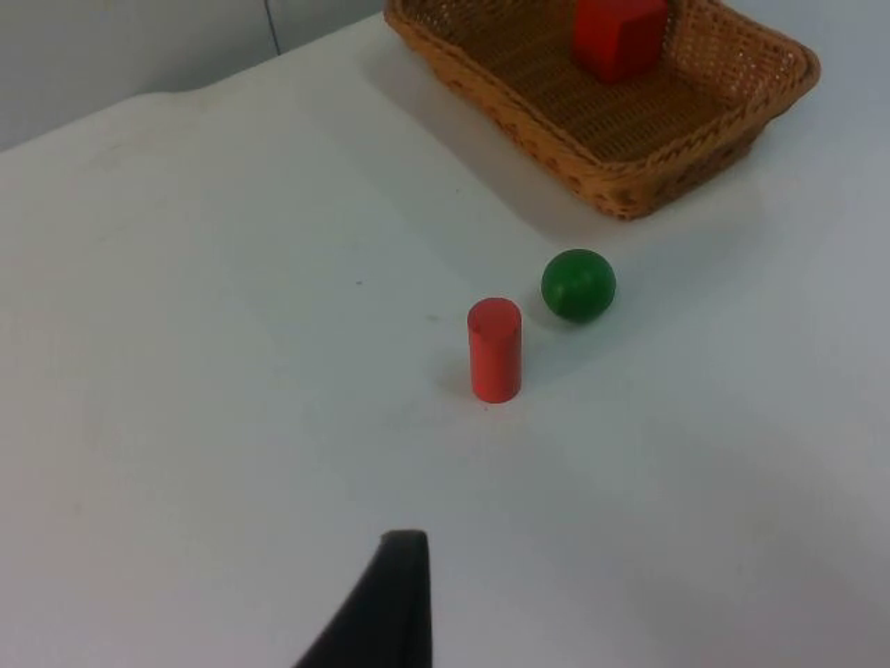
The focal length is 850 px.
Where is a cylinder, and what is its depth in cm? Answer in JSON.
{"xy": [494, 351], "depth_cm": 46.1}
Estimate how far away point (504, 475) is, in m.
0.46
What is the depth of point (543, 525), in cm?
44.3
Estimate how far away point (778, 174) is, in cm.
60.4
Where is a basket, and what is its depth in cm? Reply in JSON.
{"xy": [626, 181], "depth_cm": 52.1}
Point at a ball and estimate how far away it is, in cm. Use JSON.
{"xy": [577, 284], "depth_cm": 50.6}
